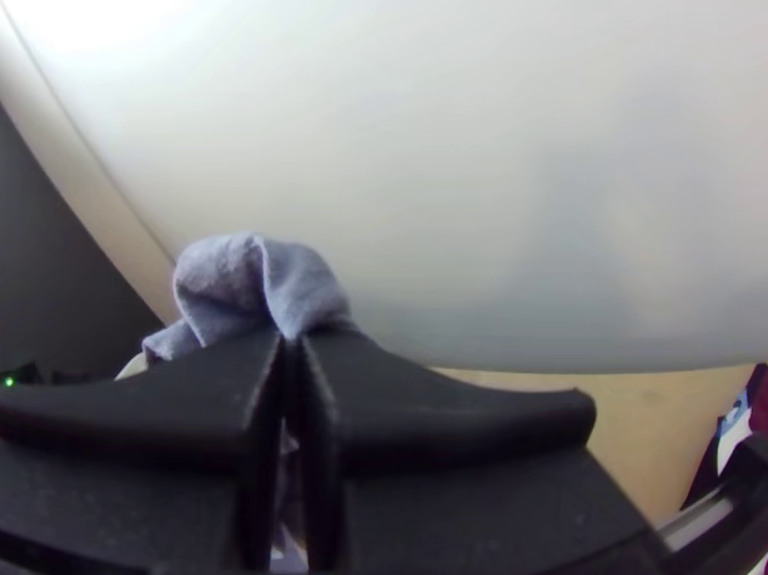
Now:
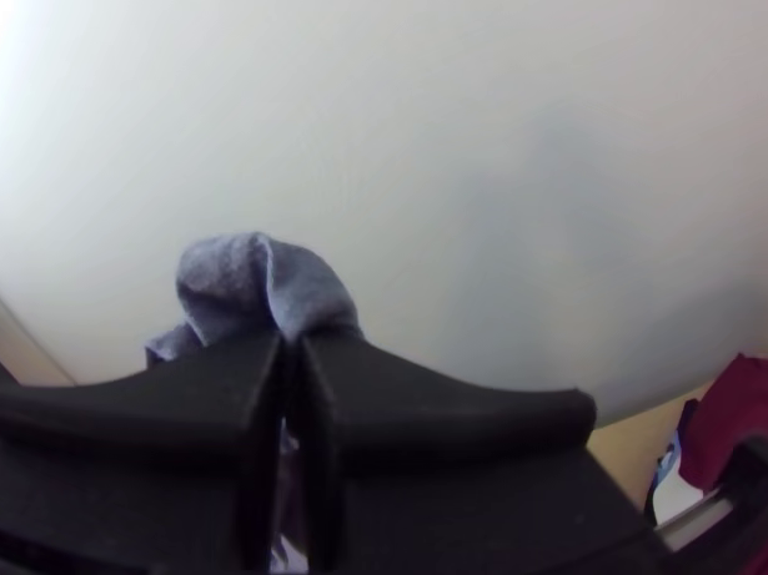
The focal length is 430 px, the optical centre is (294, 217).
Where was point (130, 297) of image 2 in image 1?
[245, 151]
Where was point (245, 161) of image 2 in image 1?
[407, 24]
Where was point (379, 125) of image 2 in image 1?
[547, 15]
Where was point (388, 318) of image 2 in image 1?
[511, 210]
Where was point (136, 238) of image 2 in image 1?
[268, 89]
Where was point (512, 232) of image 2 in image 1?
[644, 151]
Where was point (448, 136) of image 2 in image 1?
[608, 42]
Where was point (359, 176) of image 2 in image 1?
[518, 60]
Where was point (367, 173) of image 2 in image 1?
[527, 59]
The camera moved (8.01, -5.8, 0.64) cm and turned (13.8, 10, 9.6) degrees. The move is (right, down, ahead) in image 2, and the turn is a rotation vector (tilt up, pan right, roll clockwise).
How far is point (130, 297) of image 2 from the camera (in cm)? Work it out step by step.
Match in image 1: (245, 151)
Lens distortion: too large to triangulate
Depth: about 77.1 cm
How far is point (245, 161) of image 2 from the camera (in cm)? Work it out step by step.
Match in image 1: (407, 24)
Lens distortion: too large to triangulate
Depth: about 53.1 cm
